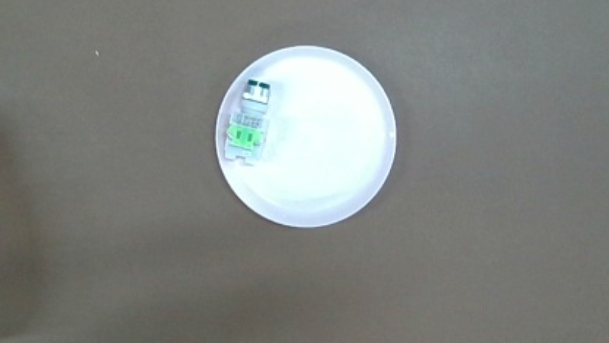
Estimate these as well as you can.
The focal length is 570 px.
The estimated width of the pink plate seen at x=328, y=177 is 19 centimetres.
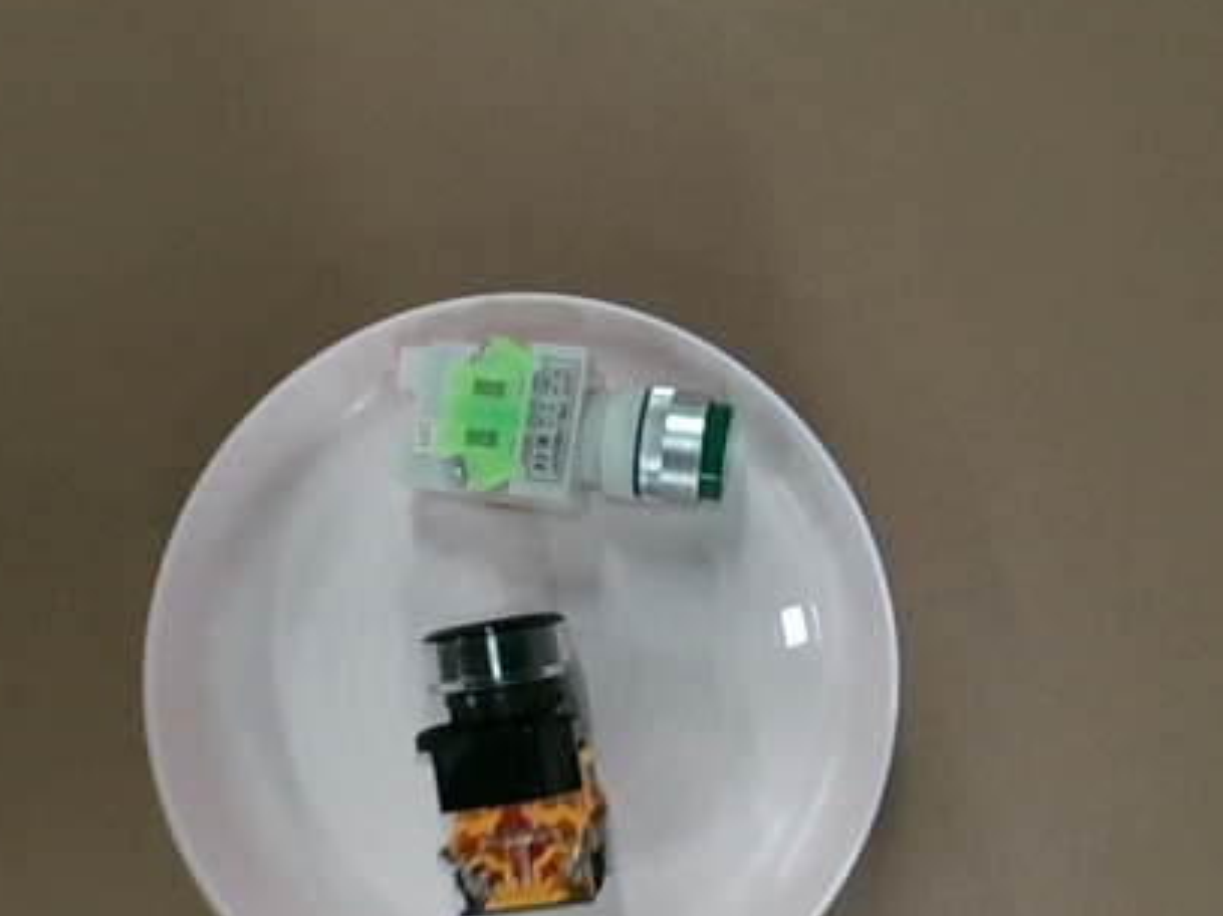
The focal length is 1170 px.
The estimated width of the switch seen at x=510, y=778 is 4 centimetres.
